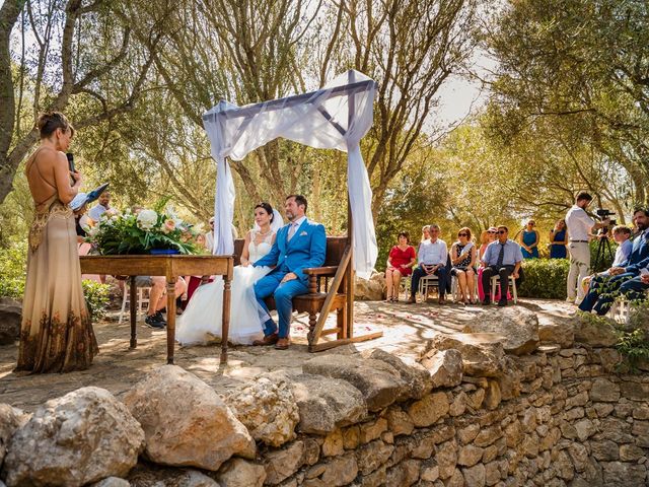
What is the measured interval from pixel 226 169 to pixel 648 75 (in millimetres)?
7365

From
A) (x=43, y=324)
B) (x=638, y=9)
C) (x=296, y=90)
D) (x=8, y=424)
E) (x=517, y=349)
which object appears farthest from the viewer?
(x=296, y=90)

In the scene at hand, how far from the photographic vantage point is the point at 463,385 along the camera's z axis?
5.21m

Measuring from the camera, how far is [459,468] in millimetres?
5105

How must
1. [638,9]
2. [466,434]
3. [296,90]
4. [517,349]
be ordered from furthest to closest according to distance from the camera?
[296,90]
[638,9]
[517,349]
[466,434]

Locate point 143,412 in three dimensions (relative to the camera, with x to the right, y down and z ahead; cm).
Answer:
(-93, 86, 285)

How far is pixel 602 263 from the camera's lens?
12.5 metres

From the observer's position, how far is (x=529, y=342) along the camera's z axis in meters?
6.19

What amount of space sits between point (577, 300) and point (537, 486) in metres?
5.13

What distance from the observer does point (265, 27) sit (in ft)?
35.2

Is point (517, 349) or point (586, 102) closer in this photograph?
point (517, 349)

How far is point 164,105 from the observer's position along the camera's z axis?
12.6m

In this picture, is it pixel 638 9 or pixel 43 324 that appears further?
pixel 638 9

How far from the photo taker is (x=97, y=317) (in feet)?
26.1

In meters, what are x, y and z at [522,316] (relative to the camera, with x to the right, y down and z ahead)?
(2.27, 0.83, 6.38)

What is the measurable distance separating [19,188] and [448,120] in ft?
56.0

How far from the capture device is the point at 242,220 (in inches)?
648

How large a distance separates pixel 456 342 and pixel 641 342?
3.33m

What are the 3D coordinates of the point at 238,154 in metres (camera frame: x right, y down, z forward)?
(-1.13, -1.17, 7.37)

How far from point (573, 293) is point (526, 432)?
5527mm

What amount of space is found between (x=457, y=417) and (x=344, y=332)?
1.73m

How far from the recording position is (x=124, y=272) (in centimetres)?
481

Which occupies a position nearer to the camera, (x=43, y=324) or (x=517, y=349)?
(x=43, y=324)
